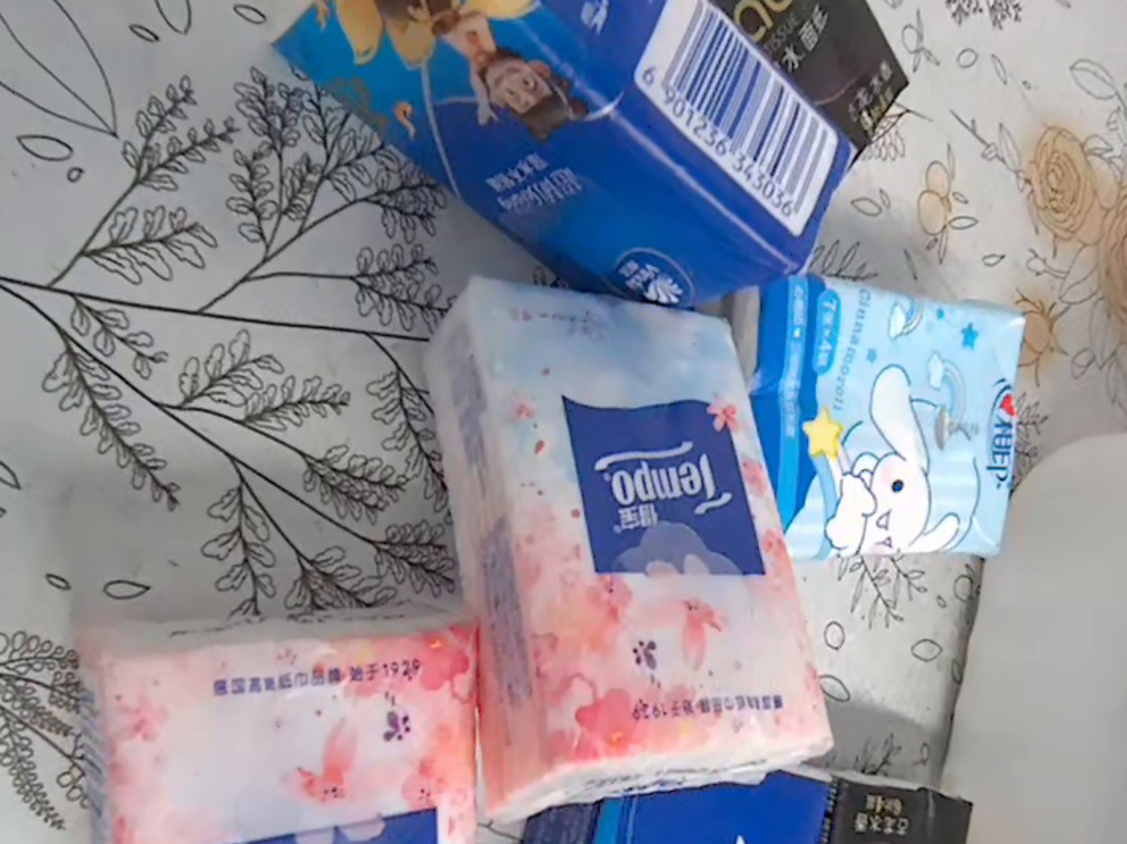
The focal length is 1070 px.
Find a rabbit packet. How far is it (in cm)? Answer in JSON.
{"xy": [889, 402], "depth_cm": 20.8}
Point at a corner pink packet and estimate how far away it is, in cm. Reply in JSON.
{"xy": [286, 746], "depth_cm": 14.5}
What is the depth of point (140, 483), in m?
0.160
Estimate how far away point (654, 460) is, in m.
0.169
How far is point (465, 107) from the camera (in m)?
0.154
